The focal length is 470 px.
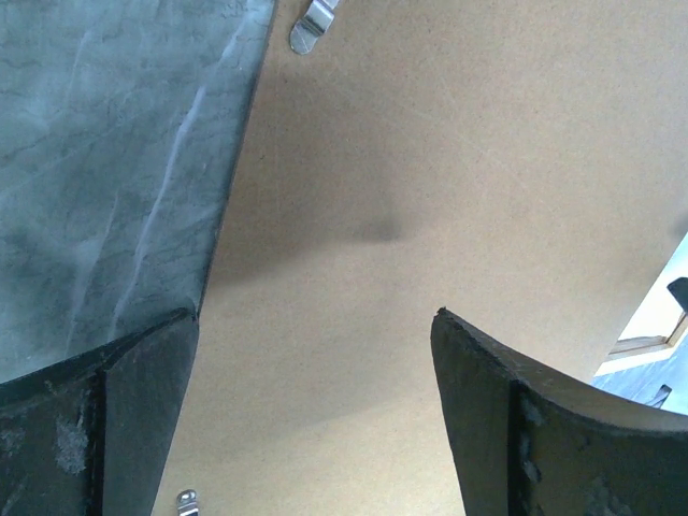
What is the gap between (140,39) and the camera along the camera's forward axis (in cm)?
10.5

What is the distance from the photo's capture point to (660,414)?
0.07m

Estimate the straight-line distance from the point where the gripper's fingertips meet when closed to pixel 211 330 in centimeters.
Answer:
3.6

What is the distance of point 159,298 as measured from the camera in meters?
0.14

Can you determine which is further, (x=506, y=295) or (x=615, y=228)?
(x=615, y=228)

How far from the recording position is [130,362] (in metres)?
0.10

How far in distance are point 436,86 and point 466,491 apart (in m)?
0.12

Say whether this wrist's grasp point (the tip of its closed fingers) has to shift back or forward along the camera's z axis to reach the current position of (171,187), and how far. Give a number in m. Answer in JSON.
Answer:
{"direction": "back", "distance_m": 0.023}

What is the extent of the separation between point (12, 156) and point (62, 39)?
0.03 m

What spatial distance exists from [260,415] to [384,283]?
2.99 inches

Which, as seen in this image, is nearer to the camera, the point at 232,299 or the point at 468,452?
the point at 468,452

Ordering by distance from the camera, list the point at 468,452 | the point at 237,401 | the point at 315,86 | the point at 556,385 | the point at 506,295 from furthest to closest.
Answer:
the point at 506,295 > the point at 237,401 > the point at 315,86 > the point at 468,452 > the point at 556,385

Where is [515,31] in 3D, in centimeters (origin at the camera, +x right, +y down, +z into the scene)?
(5.9, -7.8, 16.2)

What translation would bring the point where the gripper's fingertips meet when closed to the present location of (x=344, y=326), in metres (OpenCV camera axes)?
(0.011, 0.010, 0.045)

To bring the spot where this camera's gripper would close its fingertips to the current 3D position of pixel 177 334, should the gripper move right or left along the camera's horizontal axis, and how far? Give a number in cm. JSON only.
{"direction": "left", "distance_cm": 3.7}

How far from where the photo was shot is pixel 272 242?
155 mm

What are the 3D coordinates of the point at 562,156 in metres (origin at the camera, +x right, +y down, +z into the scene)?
(0.096, -0.044, 0.206)

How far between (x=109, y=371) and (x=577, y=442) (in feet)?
0.27

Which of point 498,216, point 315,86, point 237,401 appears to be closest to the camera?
point 315,86

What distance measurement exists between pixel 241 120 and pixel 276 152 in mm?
15

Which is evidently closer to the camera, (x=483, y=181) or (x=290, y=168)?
(x=290, y=168)

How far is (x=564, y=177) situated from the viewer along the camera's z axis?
0.21m

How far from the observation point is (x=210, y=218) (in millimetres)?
137

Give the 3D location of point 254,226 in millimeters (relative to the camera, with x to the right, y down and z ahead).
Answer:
(-29, -10, 148)

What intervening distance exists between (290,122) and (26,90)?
67 millimetres

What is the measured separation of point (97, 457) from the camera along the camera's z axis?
86 mm

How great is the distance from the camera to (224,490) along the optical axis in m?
0.20
